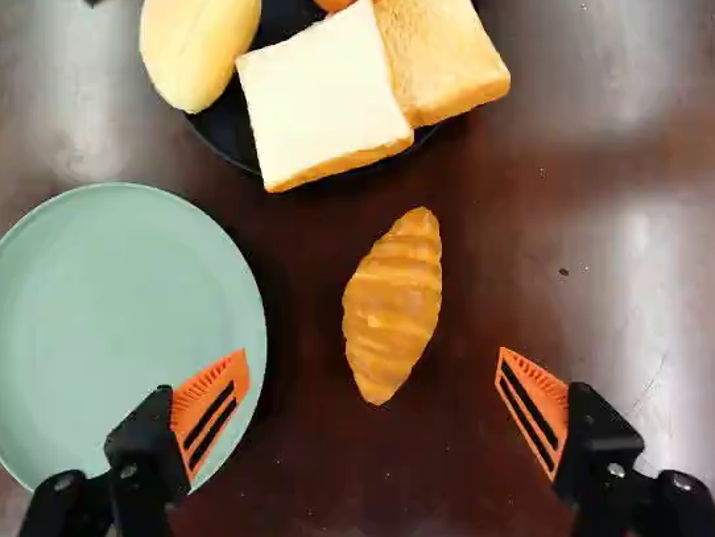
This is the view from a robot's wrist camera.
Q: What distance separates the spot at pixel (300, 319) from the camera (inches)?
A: approximately 10.0 inches
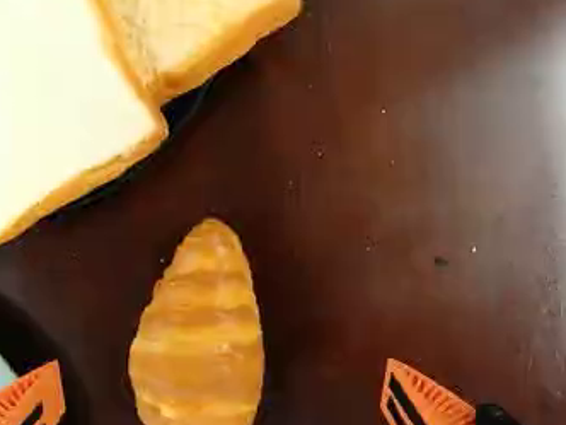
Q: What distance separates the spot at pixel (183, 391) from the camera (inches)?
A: approximately 6.7 inches
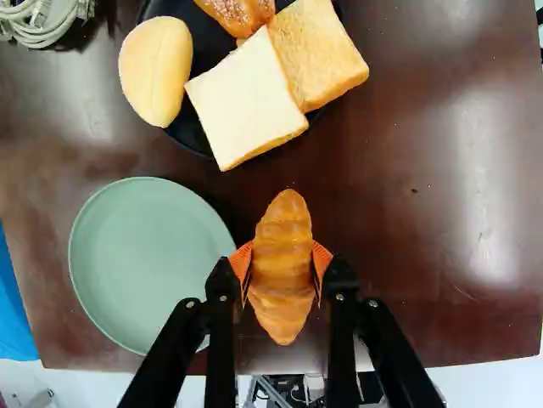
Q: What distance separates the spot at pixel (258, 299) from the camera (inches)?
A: approximately 6.6 inches
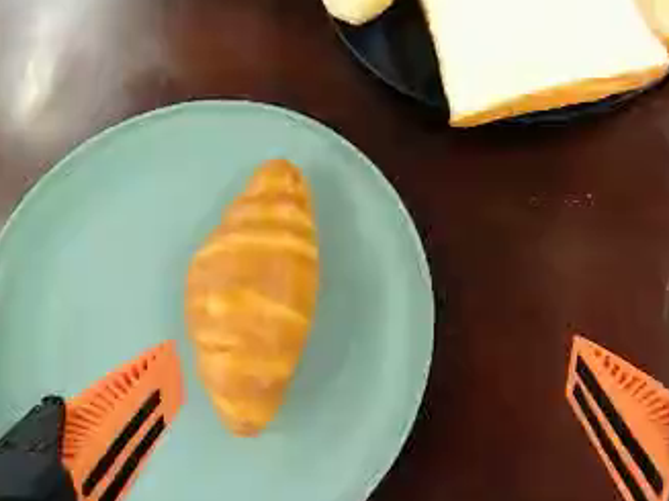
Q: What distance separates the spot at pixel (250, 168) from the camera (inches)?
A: approximately 11.7 inches
